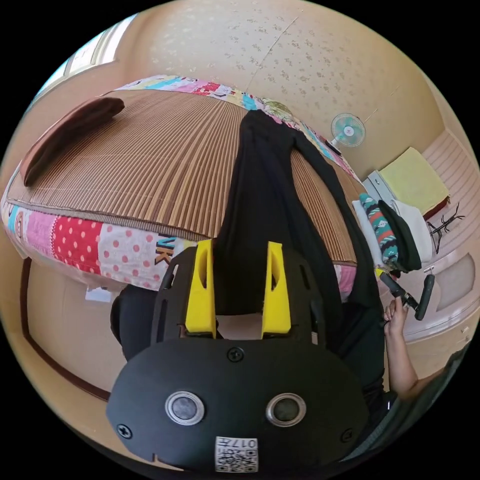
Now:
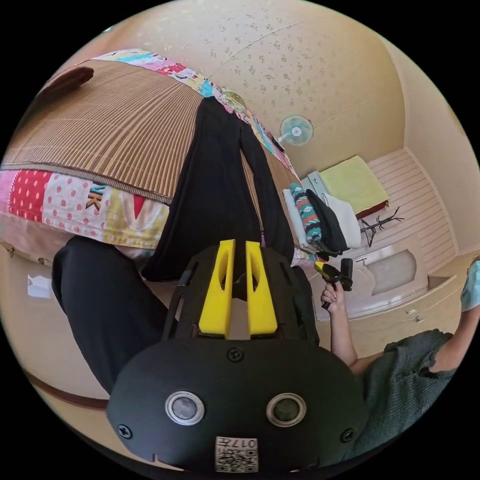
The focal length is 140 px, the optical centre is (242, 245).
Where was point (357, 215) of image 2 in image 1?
[424, 219]
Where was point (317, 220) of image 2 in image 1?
[393, 237]
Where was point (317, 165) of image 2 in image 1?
[376, 164]
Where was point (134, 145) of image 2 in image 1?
[198, 180]
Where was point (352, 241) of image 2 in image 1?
[425, 254]
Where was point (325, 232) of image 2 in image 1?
[402, 251]
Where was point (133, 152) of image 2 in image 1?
[199, 188]
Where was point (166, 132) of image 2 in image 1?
[228, 158]
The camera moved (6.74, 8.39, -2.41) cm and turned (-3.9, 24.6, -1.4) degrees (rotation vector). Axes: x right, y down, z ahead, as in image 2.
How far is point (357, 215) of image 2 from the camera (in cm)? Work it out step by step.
In image 1: (424, 219)
Lens distortion: too large to triangulate
Depth ≈ 223.5 cm
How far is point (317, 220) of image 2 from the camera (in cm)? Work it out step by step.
In image 1: (393, 237)
Lens distortion: too large to triangulate
Depth ≈ 79.8 cm
